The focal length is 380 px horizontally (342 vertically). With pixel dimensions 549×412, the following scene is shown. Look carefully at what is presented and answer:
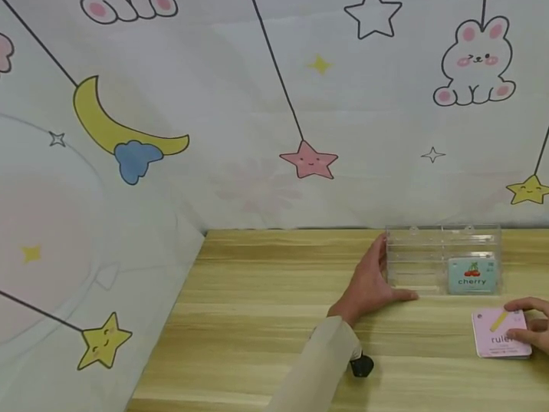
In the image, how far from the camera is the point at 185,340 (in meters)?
0.722

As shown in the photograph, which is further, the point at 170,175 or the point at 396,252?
the point at 170,175

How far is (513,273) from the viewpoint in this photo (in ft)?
2.002

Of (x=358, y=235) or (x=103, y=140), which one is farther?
(x=358, y=235)

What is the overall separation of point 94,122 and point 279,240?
0.394 metres

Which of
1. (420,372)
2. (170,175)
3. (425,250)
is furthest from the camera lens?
(170,175)

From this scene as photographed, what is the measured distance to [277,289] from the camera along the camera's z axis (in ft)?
2.391

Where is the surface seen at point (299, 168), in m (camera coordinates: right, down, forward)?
(0.046, -0.076, 0.689)

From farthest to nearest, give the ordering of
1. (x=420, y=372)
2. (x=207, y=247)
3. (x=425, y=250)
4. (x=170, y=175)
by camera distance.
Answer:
1. (x=207, y=247)
2. (x=170, y=175)
3. (x=425, y=250)
4. (x=420, y=372)

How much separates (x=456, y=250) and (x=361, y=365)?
277 mm

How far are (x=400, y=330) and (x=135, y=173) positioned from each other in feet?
1.749

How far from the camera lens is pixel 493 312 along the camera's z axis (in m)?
0.577

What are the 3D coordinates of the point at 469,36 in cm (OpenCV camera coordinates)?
(24.3, -24.0, 42.2)

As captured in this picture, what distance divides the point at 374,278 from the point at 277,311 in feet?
0.609

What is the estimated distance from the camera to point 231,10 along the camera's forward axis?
47.7 centimetres

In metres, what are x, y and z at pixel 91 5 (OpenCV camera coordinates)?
(-0.222, -0.279, 0.517)

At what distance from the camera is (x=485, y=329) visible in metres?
0.564

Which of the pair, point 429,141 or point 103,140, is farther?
point 103,140

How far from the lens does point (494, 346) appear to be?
0.540 metres

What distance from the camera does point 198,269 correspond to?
2.688ft

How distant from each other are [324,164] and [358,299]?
0.259 metres

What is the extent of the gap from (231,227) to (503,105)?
0.605m

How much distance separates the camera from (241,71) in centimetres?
54.7
